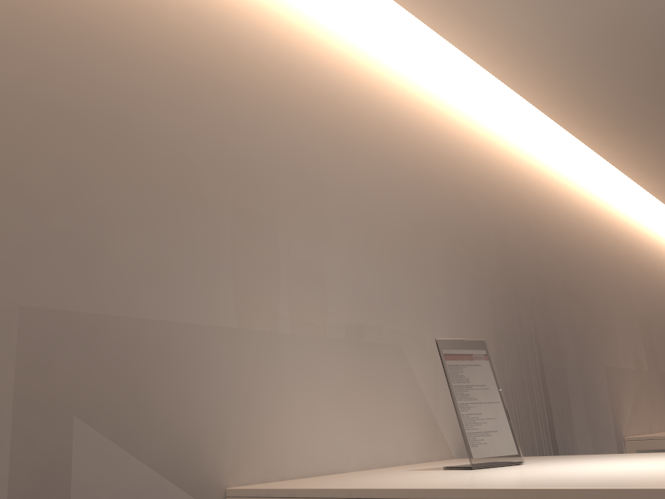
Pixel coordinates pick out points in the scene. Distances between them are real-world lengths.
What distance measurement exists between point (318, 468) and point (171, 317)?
584 mm

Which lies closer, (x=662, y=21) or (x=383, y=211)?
(x=383, y=211)

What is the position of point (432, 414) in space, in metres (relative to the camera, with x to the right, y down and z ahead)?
(0.33, 0.54, 2.22)

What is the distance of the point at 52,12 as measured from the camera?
4.80 ft

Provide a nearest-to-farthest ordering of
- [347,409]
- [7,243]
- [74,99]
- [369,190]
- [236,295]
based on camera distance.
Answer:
[7,243], [74,99], [236,295], [347,409], [369,190]

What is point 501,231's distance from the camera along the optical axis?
2.92m

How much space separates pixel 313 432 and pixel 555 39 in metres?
1.76

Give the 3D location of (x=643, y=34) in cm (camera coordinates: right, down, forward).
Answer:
(119, -82, 258)

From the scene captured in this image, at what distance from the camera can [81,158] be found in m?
1.44

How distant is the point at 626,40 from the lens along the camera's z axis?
8.60ft

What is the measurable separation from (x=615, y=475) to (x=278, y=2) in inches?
62.7

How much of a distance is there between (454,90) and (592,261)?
4.82 ft

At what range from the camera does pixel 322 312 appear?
1.91 meters

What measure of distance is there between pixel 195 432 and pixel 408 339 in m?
0.90

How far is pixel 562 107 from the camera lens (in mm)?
3144

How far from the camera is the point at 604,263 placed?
12.7 ft

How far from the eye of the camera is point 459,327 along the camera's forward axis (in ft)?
8.11

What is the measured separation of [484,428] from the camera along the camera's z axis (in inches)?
66.7

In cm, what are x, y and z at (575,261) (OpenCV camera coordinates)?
(128, 6, 353)

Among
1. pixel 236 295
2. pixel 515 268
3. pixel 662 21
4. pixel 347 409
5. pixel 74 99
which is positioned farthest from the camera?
pixel 515 268

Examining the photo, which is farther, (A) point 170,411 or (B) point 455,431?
(B) point 455,431

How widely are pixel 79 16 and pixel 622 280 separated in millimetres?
3519

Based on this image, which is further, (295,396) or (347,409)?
(347,409)
